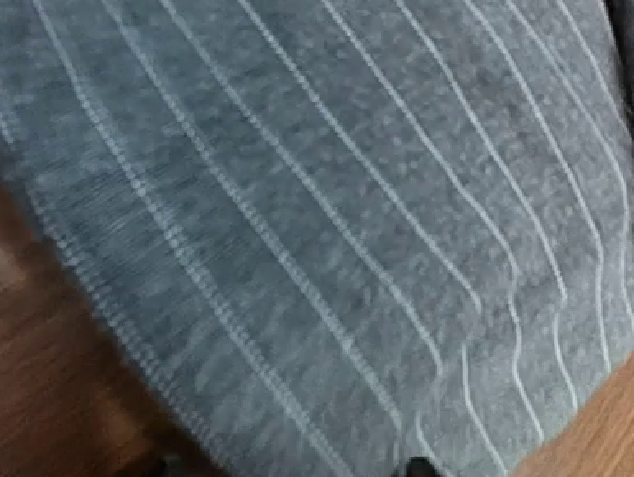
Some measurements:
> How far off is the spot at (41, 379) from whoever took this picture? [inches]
3.6 inches.
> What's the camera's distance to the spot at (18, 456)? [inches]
3.5 inches.
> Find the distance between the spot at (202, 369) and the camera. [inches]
3.3 inches.
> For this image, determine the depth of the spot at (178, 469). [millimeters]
90 millimeters.
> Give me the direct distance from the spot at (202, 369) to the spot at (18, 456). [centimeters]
4.4 centimeters.
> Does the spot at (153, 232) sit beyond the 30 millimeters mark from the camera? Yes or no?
Yes.
